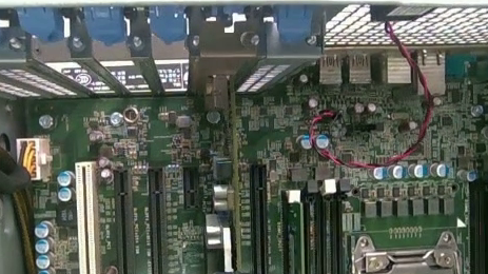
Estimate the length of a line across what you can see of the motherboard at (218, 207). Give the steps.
True size ~ 27.4 cm
Opposite edges: (35, 207), (470, 207)
Size in pixels = 470 - 35 = 435 px
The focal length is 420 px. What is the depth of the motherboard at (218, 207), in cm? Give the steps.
Depth = focal length * true size / size in pixels = 420 * 27.4 / 435 = 26.5 cm
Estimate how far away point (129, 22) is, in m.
0.14
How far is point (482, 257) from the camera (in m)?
0.27
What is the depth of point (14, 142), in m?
0.24
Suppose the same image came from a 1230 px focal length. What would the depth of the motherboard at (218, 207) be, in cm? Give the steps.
Depth = focal length * true size / size in pixels = 1230 * 27.4 / 435 = 77.5 cm
